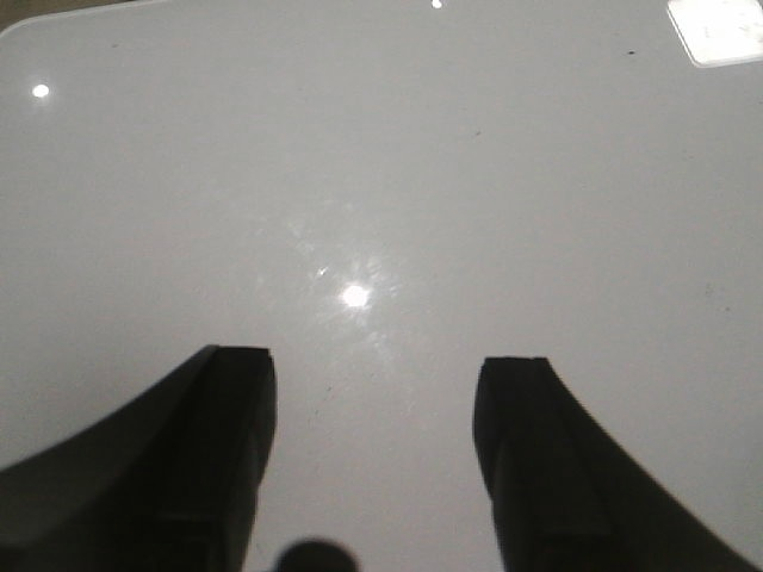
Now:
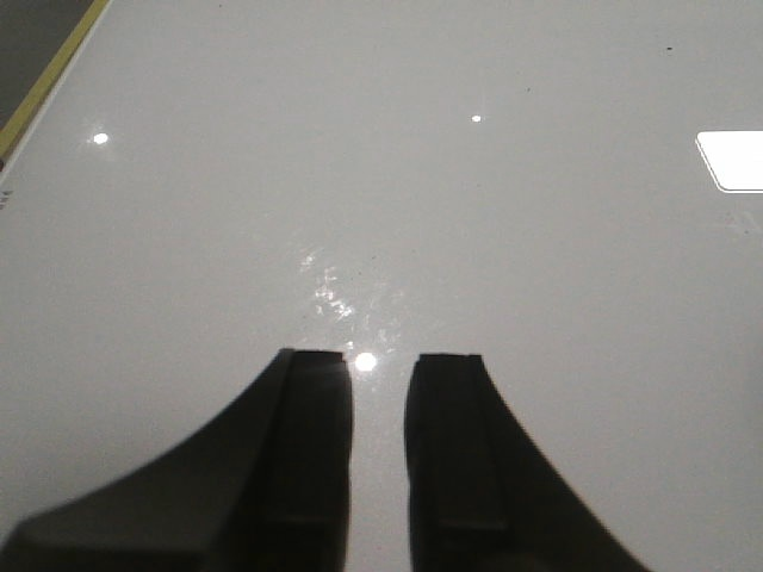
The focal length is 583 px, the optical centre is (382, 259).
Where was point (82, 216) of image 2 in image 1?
[0, 371]
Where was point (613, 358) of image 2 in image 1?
hidden
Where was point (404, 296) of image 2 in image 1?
[364, 442]
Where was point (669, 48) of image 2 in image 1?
[631, 52]
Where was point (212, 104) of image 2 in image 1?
[126, 191]
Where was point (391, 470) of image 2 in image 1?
out of view
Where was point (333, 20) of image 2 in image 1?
[251, 52]
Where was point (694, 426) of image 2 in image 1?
out of view
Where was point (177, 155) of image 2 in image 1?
[94, 271]
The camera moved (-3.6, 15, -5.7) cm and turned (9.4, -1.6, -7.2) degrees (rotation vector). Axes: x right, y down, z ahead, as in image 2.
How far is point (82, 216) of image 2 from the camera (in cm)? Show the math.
Match in image 1: (0, 371)
Lens distortion: small
Without the rotation = (0, 371) rotated by (-9.4, 1.6, 7.2) degrees = (-9, 421)
Shift in y = 421 - 216 = 205 px
Pixels from centre = 421 - 259 = 162 px
Depth = (focal length · move down - pixels from centre · move ahead) / shift = (583 · 15 - 162 · (-5.7)) / 205 = (8745 - (-923.4)) / 205 = 9668.4 / 205 = 47.2 cm
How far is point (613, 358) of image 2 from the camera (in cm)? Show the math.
Match in image 1: hidden, so can't triangulate
Depth ≈ 37.2 cm
